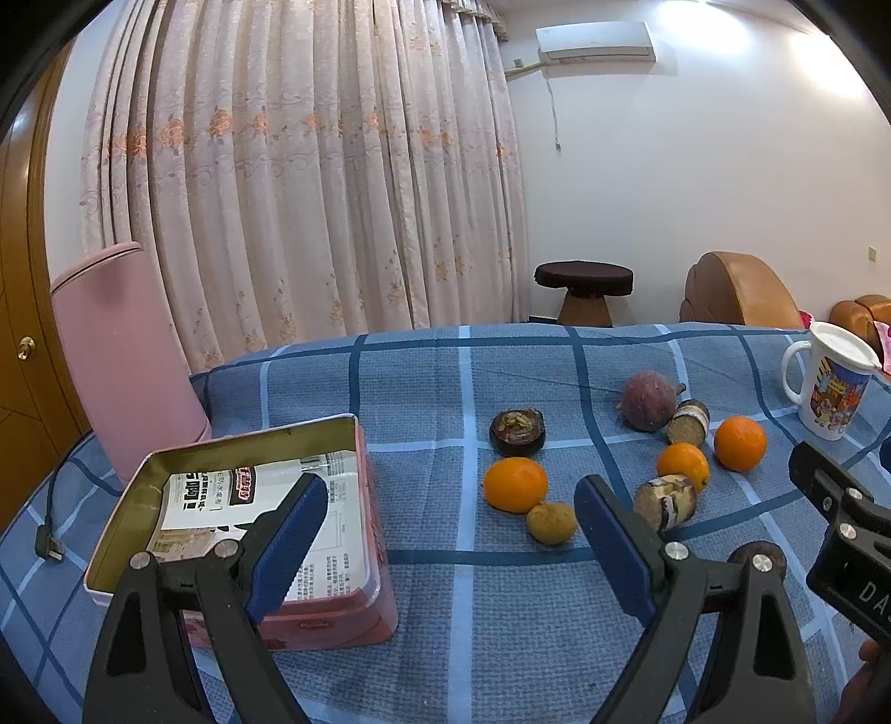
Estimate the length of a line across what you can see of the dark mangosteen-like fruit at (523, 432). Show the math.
Actual span ≈ 4.2 cm
Endpoints: (489, 432), (545, 432)
Apparent span = 545 - 489 = 56 px
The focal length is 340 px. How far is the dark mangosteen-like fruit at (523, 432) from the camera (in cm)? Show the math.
Distance from the camera = focal length · actual span / apparent span = 340 · 4.2 / 56 = 25.5 cm
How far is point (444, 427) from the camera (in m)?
0.285
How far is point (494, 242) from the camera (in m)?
1.991
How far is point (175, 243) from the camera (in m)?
0.637
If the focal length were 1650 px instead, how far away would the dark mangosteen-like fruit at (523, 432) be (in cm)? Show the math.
Distance from the camera = focal length · actual span / apparent span = 1650 · 4.2 / 56 = 123.8 cm
